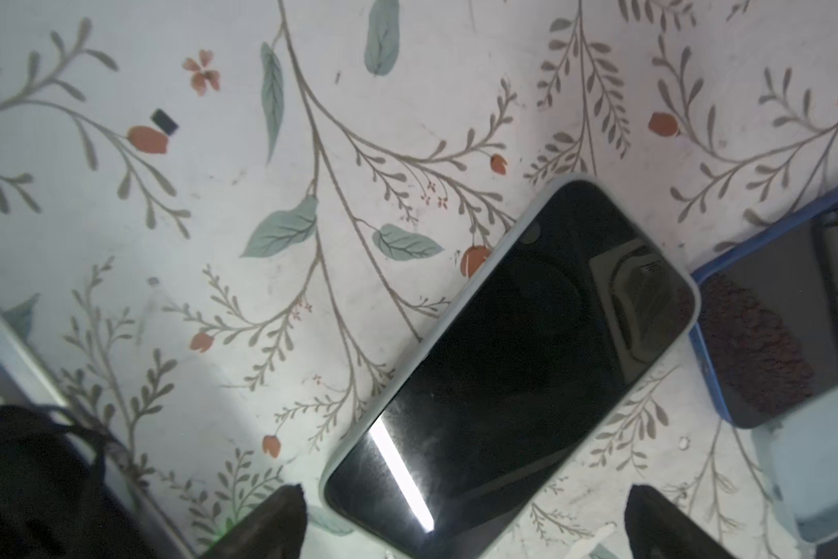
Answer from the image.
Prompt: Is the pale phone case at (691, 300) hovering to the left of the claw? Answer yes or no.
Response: no

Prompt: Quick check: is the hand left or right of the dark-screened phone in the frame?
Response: left

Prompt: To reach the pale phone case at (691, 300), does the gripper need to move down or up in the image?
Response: up

